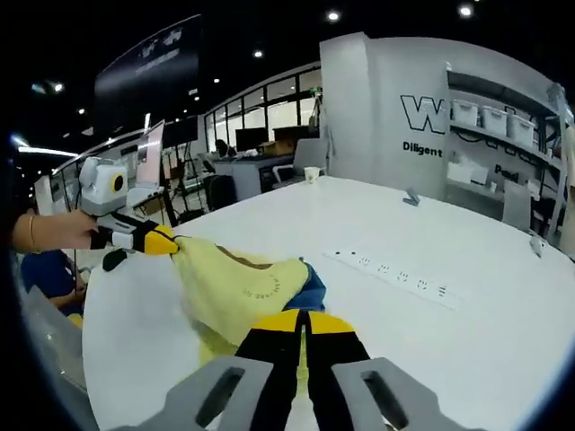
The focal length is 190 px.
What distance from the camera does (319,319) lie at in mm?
101

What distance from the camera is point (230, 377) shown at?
0.155ft

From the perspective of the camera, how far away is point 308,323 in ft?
0.32

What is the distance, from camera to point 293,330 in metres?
0.09

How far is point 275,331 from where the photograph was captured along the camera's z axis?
8.5cm

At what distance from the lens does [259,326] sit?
8.9cm

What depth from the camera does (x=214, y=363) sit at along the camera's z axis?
5.2 centimetres

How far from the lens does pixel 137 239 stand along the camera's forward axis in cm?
16.1
